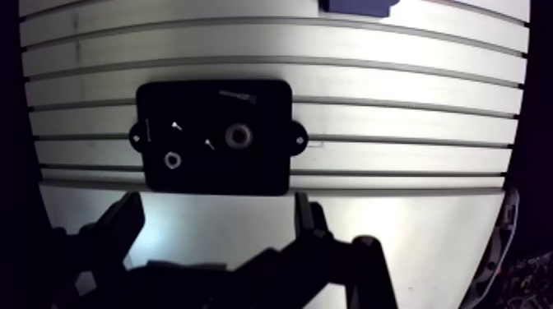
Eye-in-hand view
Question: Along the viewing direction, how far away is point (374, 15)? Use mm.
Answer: Around 329 millimetres.

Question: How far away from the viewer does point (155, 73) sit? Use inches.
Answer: About 15.0 inches.

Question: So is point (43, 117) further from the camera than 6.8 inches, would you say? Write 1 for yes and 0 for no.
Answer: 1

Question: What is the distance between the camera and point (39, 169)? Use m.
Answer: Around 0.439 metres.

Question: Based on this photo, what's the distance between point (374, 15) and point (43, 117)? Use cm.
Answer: Roughly 50.4 centimetres.

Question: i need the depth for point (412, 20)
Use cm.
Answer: It's roughly 34.8 centimetres from the lens.

